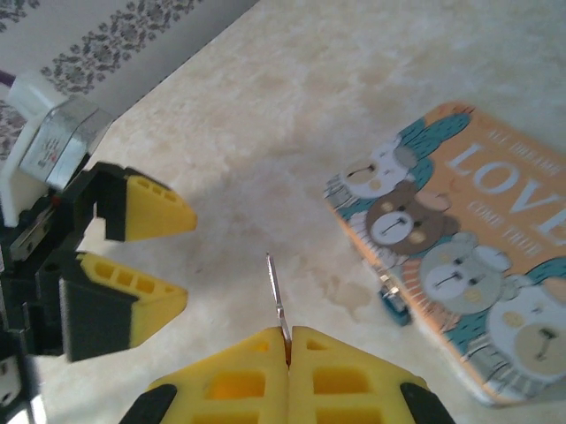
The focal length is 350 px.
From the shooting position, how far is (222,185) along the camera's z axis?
41.3 centimetres

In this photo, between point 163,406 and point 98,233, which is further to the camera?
point 98,233

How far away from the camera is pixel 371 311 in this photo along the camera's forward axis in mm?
274

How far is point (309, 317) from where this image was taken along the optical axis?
289 mm

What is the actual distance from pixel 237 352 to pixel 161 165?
442mm

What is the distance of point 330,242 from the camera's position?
320mm

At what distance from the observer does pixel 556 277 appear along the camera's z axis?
7.00 inches

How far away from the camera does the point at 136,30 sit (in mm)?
615

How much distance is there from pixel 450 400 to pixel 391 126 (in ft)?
0.850

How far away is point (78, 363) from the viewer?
347 mm

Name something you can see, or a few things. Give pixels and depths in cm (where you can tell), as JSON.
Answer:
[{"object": "box", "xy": [478, 238], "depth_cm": 20.3}, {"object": "key", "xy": [277, 291]}]

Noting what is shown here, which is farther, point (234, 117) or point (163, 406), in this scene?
point (234, 117)

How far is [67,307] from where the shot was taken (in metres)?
0.173

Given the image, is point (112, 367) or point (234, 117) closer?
point (112, 367)

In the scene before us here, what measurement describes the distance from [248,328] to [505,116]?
0.309 m

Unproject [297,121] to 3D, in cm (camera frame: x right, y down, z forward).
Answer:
(1.8, -11.6, 42.7)

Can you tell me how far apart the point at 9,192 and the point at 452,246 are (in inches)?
9.95

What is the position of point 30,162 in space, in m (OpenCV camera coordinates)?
(-0.133, -0.028, 0.181)
